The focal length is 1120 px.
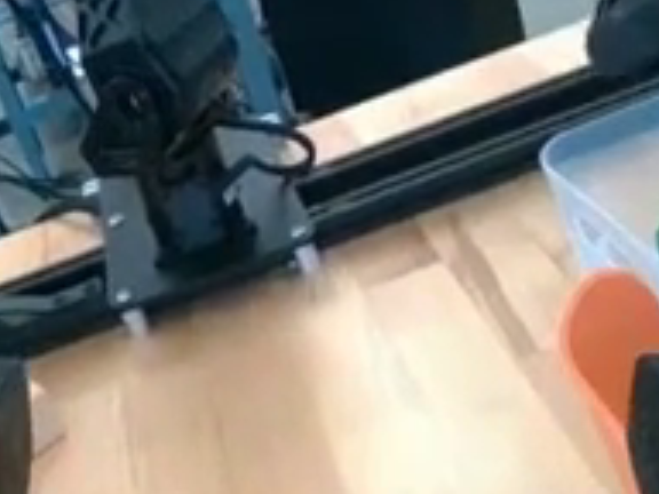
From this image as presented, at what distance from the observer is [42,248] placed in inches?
29.94

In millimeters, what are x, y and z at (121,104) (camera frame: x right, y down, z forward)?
(-118, -80, 614)

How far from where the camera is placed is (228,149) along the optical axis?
66.8 centimetres

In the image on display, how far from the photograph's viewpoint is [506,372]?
0.513m

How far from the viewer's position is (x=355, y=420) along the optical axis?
0.514 m

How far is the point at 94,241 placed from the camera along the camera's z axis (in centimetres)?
73.8

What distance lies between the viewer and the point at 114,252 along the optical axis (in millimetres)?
665

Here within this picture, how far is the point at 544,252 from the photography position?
0.591 meters

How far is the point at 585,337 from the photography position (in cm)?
33.9

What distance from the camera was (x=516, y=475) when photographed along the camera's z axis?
1.495ft

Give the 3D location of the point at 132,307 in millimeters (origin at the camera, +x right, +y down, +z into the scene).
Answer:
(-113, 34, 623)

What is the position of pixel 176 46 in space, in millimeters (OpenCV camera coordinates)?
(-86, -111, 604)
